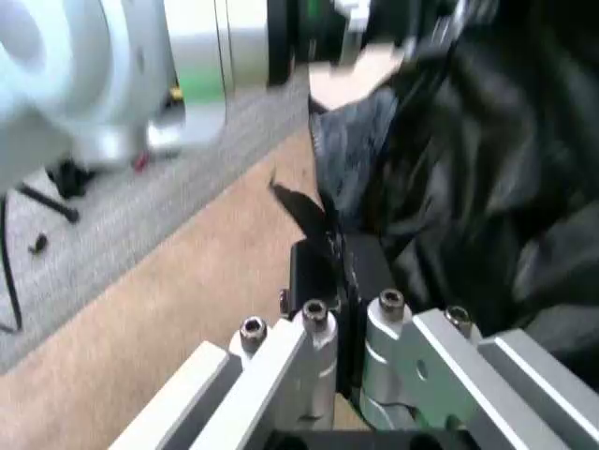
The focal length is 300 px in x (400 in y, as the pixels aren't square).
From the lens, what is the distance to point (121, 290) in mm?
693

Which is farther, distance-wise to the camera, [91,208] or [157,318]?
[91,208]

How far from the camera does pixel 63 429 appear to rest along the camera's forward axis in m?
0.551

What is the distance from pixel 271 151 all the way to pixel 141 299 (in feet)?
1.473

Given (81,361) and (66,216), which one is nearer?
(81,361)

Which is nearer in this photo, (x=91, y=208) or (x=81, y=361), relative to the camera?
(x=81, y=361)

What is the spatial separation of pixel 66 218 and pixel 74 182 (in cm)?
8.5

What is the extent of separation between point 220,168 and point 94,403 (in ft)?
1.675

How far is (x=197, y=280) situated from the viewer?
0.683m

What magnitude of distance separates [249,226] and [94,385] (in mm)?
399

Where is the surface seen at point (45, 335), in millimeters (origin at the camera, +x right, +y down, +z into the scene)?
(-555, 181, 660)

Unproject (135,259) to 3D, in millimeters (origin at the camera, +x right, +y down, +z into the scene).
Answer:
(-394, 61, 735)

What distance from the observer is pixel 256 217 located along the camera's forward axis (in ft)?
2.496

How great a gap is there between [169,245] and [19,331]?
34.7cm

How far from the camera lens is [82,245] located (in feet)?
2.559

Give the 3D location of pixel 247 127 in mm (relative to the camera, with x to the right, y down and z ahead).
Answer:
(-156, -234, 961)

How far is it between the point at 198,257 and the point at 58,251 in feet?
1.285

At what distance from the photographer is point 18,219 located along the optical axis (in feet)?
2.819

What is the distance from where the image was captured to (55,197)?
2.880 ft

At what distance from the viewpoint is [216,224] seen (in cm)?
76.2

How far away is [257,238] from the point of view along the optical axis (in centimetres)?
72.5
